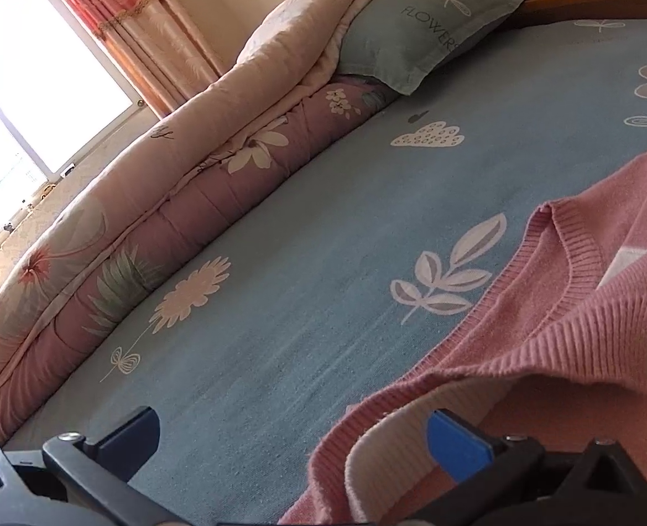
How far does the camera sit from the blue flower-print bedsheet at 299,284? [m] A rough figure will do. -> 0.42
